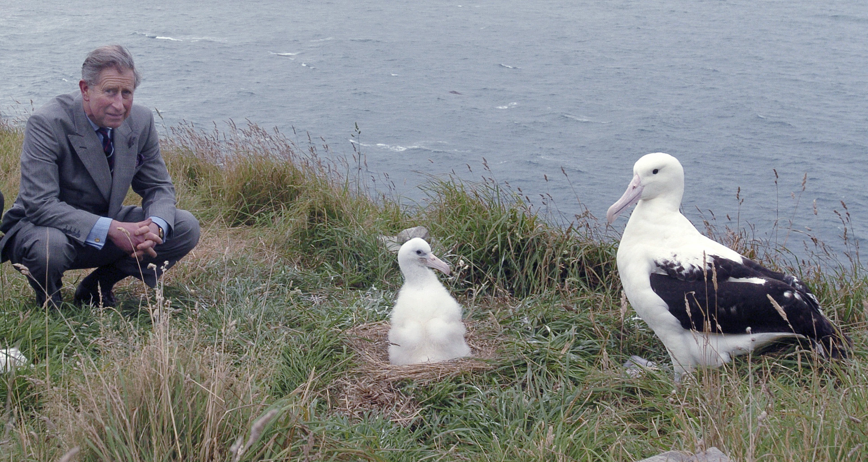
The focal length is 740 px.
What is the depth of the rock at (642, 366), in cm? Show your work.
Endpoints: (623, 367), (657, 367)
Physical size ≈ 17.4 cm
Size in the image = 657 - 623 = 34 px
Distance = focal length · physical size / size in the image = 740 · 17.4 / 34 = 378.7 cm
